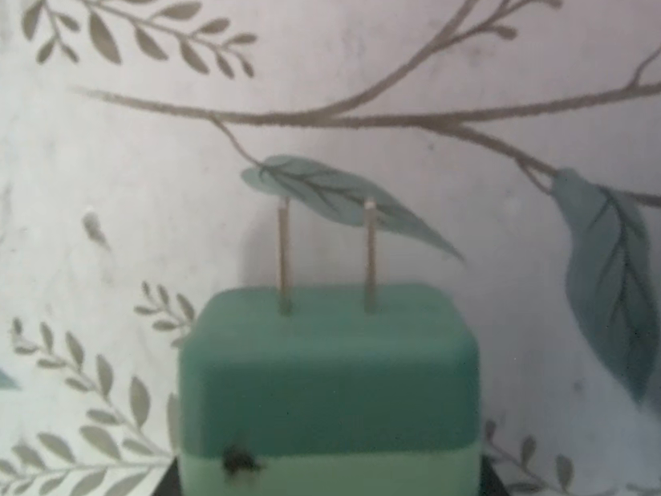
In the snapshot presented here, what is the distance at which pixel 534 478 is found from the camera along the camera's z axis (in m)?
0.104

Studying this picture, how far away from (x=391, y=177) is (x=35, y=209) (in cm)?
6.7

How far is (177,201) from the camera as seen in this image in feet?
0.325

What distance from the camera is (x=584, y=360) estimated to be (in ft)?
0.325

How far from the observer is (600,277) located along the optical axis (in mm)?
96

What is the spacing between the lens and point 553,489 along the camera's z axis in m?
0.104

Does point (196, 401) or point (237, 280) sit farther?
point (237, 280)

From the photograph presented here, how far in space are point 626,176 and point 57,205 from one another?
4.05 inches

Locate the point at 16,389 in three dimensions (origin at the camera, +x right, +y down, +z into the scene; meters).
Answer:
(-0.061, 0.025, 0.108)

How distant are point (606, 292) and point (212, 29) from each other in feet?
0.270

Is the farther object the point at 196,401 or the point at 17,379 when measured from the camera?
the point at 17,379

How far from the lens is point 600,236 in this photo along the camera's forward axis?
3.72 inches

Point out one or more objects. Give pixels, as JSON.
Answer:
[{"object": "two-tone green cube charger plug", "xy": [323, 461]}]

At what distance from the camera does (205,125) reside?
0.096m

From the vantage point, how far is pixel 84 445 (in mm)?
109

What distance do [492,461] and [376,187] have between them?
52 millimetres

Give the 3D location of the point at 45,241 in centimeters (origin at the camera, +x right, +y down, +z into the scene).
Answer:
(-5.4, -0.2, 10.2)
